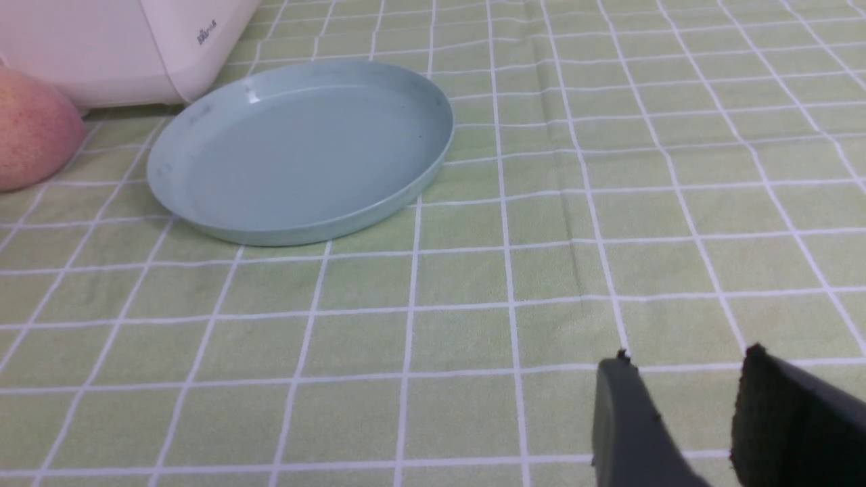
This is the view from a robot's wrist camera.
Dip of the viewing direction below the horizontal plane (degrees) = 42 degrees
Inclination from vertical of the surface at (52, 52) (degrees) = 4 degrees
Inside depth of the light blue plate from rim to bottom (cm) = 1.6 cm
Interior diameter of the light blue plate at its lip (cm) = 17.8 cm
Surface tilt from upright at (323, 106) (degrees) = 89 degrees
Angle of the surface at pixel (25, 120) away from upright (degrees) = 18 degrees
